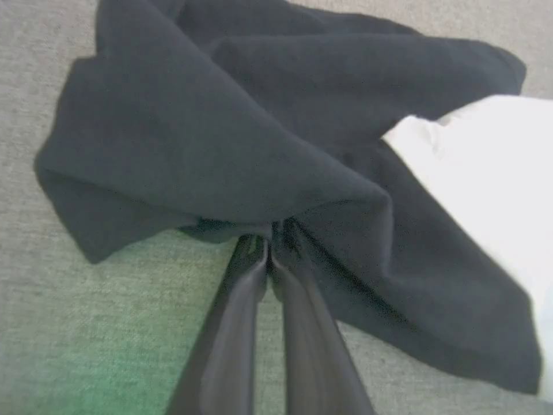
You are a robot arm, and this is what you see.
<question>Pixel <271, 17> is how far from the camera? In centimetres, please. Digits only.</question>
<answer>14.7</answer>
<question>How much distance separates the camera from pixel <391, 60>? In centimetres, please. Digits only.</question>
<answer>14.7</answer>
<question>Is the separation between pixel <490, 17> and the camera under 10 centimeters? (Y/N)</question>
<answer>N.</answer>
